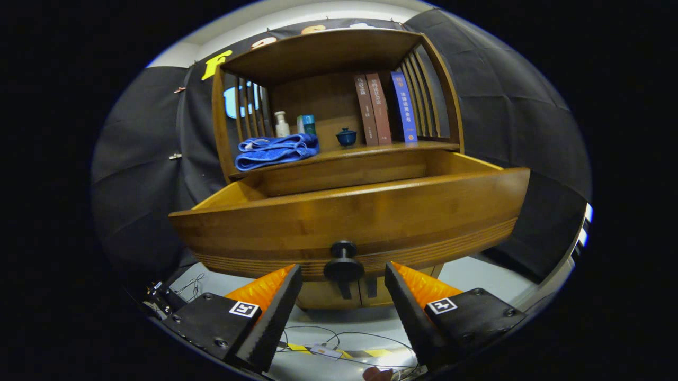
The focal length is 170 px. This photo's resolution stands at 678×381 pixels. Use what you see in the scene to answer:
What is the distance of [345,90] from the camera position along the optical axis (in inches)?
21.48

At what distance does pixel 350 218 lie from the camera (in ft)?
0.500

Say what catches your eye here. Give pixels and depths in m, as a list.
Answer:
- teal box [306, 125]: 0.502 m
- wooden drawer [371, 211]: 0.150 m
- dark blue lidded cup [347, 137]: 0.523 m
- folded blue towel [276, 151]: 0.343 m
- small white bottle [281, 124]: 0.506 m

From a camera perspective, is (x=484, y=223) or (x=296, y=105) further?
(x=296, y=105)

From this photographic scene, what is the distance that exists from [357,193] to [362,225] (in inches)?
1.36

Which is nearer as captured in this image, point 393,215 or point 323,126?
point 393,215

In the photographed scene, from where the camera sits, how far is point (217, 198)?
261 mm

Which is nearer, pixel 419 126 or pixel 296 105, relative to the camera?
pixel 419 126

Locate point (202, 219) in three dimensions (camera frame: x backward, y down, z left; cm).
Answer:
(-15.9, 3.2, 17.3)

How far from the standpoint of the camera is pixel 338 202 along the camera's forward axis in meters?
0.146

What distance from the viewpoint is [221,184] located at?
102.8 centimetres

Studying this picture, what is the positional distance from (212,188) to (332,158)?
1.189 metres

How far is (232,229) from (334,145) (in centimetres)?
55.9

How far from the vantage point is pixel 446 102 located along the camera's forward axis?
0.901 feet

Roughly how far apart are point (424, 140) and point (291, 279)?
0.524 metres

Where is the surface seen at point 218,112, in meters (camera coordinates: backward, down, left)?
(-0.285, -0.233, 0.299)

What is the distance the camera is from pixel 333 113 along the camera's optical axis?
23.16 inches

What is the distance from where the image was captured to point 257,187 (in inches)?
15.94
